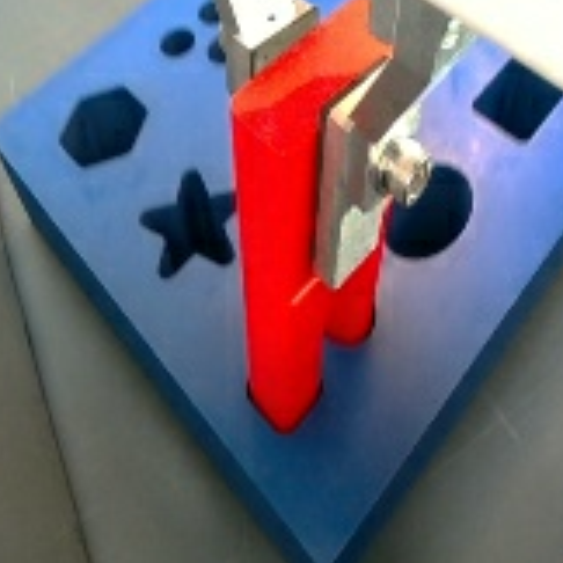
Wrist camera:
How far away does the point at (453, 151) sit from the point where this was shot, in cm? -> Approx. 24.2 cm
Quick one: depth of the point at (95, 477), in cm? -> Approx. 23.5 cm
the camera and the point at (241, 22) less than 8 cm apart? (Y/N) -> N
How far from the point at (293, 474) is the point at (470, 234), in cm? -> Approx. 10.3 cm
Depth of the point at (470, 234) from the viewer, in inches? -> Approx. 8.7 in
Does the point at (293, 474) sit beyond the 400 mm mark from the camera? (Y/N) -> N
